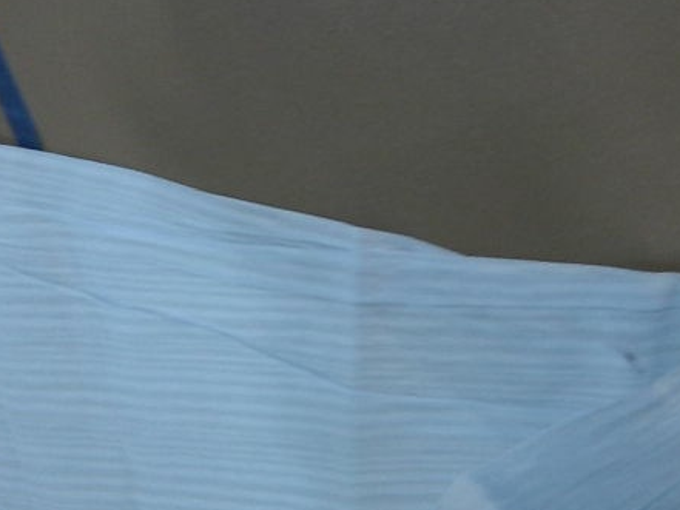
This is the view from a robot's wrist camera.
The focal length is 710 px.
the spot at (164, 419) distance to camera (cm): 26.8
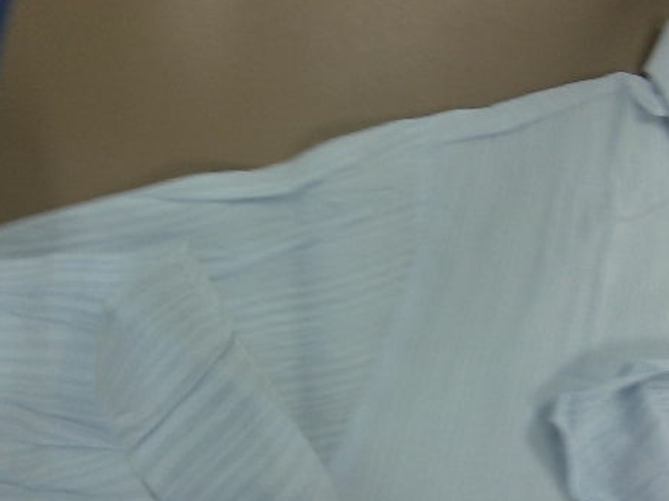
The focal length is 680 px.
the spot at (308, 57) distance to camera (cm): 33.0
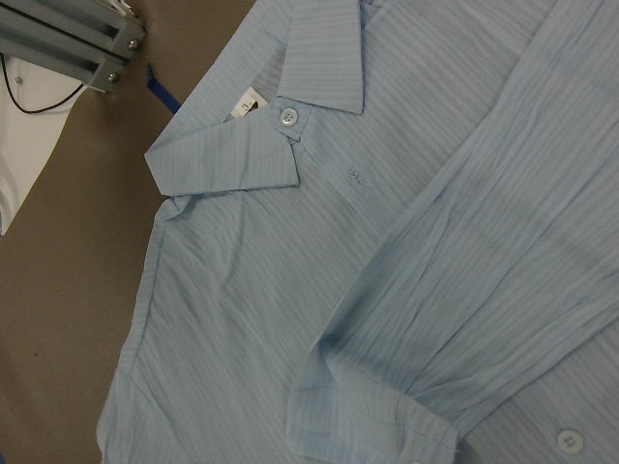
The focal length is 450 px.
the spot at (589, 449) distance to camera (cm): 23.3
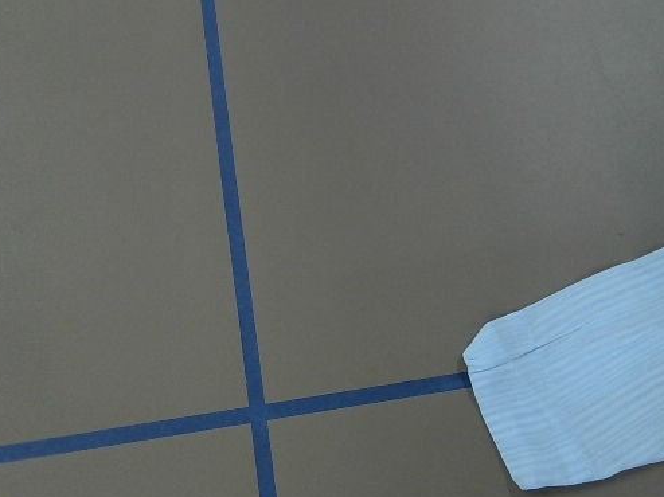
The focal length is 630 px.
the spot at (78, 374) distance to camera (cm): 38.6
